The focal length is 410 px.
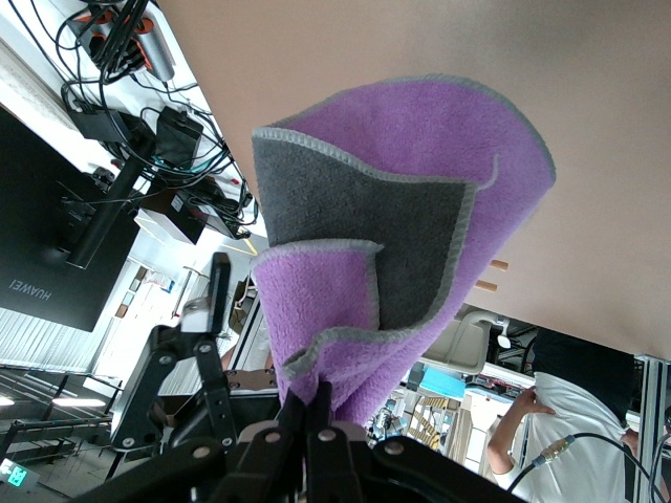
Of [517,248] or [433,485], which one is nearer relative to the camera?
[433,485]

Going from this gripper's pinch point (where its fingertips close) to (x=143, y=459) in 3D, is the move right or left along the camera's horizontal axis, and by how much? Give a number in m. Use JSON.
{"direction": "left", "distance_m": 0.137}

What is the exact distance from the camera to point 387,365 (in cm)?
16.8

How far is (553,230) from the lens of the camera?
2.183 ft

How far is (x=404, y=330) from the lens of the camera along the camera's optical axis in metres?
0.159

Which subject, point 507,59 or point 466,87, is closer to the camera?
point 466,87

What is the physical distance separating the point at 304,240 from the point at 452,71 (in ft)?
1.233

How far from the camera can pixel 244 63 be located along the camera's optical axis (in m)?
0.557

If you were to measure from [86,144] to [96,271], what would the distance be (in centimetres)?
34.0

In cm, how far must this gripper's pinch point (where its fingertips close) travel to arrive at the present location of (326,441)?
5.2

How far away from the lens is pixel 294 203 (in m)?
0.169

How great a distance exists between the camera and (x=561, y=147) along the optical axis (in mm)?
499

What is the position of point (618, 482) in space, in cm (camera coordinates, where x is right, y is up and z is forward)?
(77.0, -63.2, 110.7)

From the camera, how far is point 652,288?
0.729 metres

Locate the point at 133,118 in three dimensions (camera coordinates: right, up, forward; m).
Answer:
(-0.429, 0.282, 0.846)

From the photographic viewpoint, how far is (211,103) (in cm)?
67.3

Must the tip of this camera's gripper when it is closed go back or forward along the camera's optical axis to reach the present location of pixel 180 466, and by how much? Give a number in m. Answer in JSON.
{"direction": "back", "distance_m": 0.062}

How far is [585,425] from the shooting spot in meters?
1.225

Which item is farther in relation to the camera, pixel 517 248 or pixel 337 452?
pixel 517 248

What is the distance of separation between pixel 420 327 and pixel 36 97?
1032 millimetres

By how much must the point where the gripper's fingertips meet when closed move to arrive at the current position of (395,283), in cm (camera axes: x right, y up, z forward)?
(3.5, 4.7, 0.4)

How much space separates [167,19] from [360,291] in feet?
1.777

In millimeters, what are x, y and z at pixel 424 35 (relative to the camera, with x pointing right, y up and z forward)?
(90, 228, 422)

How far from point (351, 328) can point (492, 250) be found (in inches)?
3.00

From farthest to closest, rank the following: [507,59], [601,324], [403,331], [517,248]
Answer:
[601,324] → [517,248] → [507,59] → [403,331]

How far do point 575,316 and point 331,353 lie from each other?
101.0 cm

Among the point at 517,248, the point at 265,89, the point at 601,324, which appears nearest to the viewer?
the point at 265,89
